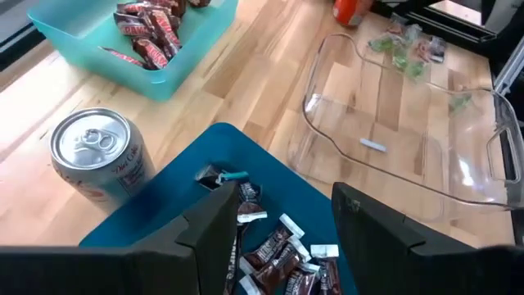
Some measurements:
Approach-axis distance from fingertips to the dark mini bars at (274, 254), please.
134 millimeters
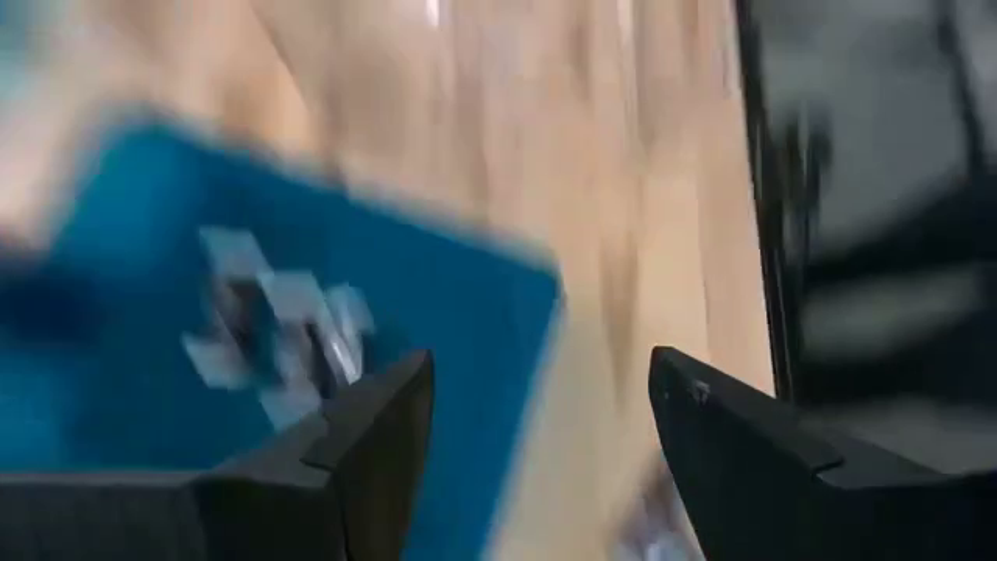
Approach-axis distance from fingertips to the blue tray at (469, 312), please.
212 millimeters
